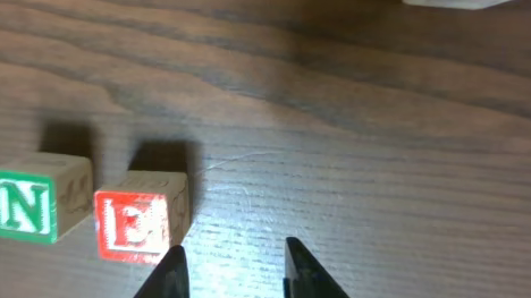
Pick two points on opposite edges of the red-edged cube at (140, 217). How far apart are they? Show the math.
Physical size ≈ 4.0 cm
Endpoints: (97, 217), (190, 217)
Size in pixels = 190 − 97 = 93 px
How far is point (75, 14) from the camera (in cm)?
16.4
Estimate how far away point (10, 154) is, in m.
0.182
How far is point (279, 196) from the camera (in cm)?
16.3
